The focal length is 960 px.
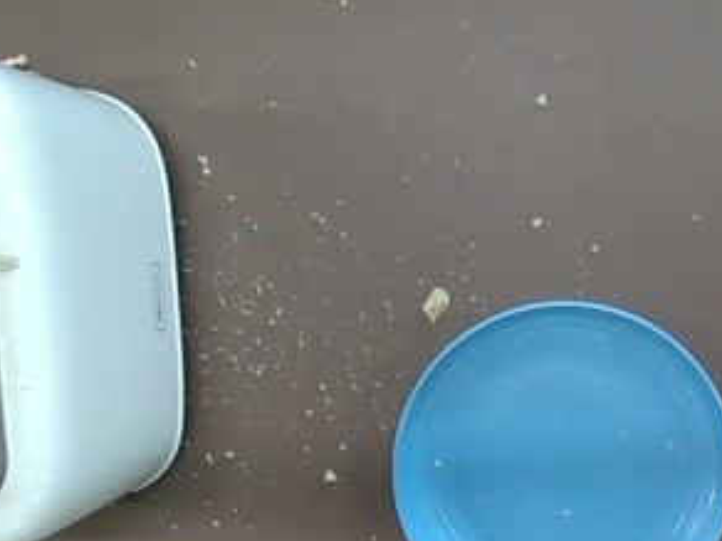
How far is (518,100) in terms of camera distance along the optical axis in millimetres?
555

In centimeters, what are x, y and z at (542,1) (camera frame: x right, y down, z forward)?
(10.4, -15.2, 55.1)

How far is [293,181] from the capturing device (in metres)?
0.578

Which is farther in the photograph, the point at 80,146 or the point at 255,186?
the point at 255,186

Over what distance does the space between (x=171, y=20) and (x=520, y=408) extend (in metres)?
0.298

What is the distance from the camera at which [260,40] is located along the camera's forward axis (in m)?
0.579

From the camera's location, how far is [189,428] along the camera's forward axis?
1.943 ft

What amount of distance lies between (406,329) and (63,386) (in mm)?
201

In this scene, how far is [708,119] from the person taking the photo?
53.6cm

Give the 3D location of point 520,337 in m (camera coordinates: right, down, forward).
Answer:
(0.091, 0.038, 0.543)

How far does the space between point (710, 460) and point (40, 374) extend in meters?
0.354

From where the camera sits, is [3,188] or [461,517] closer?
[3,188]

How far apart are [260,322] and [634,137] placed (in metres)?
0.243

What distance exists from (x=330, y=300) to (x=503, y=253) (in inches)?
4.15

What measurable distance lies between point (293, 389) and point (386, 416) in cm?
5.8

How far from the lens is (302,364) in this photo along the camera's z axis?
22.83 inches

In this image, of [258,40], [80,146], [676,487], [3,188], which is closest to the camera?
[3,188]

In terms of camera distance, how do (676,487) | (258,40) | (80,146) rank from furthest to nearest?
1. (258,40)
2. (676,487)
3. (80,146)

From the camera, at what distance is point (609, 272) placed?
1.797 feet

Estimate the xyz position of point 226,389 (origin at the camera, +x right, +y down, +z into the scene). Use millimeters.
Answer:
(-79, 72, 588)

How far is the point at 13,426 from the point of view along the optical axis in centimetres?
43.5

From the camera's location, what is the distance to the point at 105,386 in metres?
0.479
